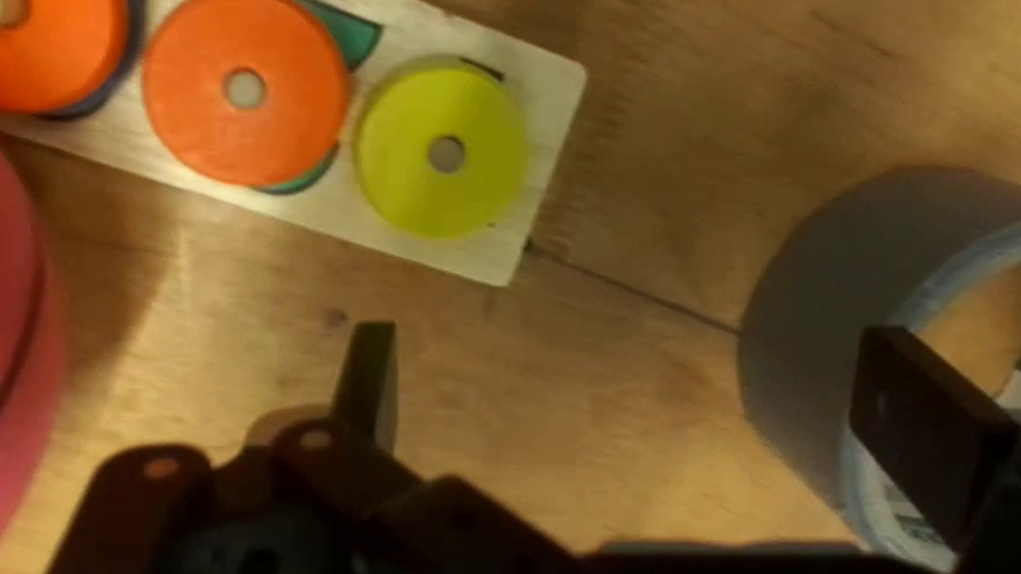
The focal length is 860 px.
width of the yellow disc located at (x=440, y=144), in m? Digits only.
0.035

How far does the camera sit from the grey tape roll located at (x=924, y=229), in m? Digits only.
0.187

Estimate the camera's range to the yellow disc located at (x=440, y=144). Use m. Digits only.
0.175

